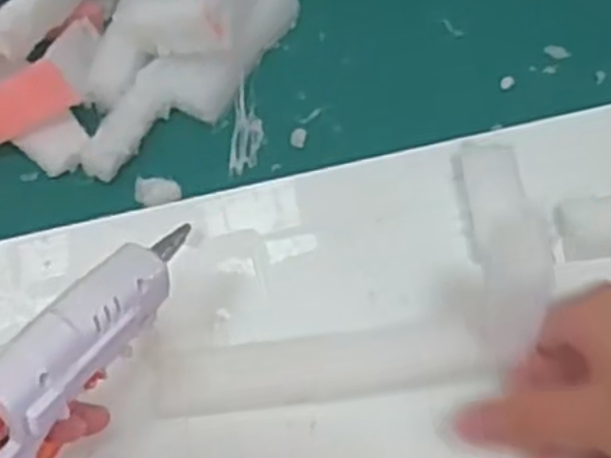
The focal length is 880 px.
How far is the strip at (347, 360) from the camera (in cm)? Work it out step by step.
Opposite edges: (155, 389), (488, 345)
True size ≈ 15.6 cm
Size in pixels = √((488 − 155)² + (389 − 345)²) = 336 px
Depth = focal length × true size ÷ size in pixels = 880 × 15.6 ÷ 336 = 40.9 cm
